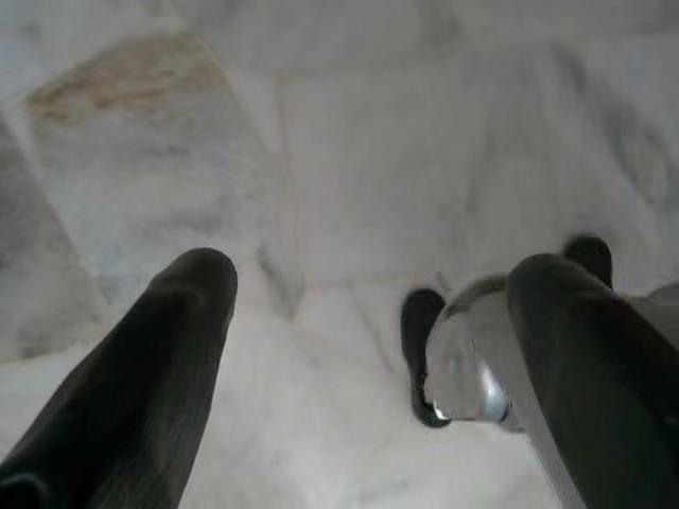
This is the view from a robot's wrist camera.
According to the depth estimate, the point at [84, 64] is 590 mm from the camera.
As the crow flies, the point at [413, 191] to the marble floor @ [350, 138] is 115 mm.
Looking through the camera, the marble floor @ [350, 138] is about 602 mm away.
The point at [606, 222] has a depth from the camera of 604 mm.
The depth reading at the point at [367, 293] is 599 mm.
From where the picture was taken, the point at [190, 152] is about 592 mm away.
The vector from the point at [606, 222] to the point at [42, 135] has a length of 794 mm.
